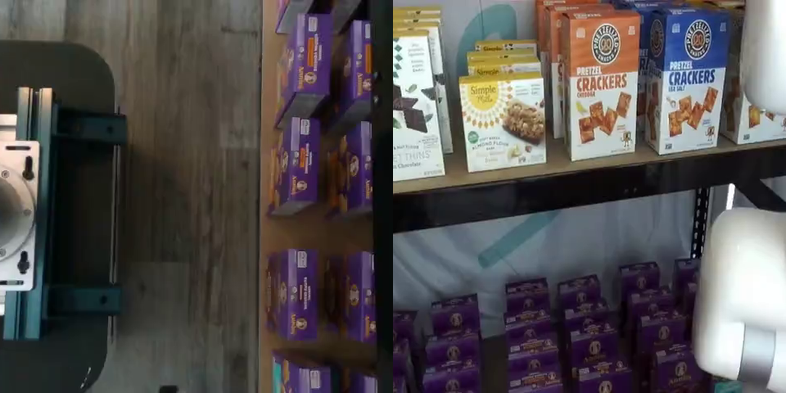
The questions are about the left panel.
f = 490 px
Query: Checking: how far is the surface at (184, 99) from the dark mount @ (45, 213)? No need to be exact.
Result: 529mm
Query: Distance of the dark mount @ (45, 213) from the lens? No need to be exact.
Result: 640mm
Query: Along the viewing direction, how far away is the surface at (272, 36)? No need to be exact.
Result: 1036mm
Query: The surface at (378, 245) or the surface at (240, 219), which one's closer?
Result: the surface at (378, 245)
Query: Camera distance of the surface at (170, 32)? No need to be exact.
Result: 1109mm
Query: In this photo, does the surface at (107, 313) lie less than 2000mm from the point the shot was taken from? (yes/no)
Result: yes
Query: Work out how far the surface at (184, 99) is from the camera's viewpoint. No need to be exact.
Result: 1085mm
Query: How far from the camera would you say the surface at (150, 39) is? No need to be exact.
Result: 1104mm
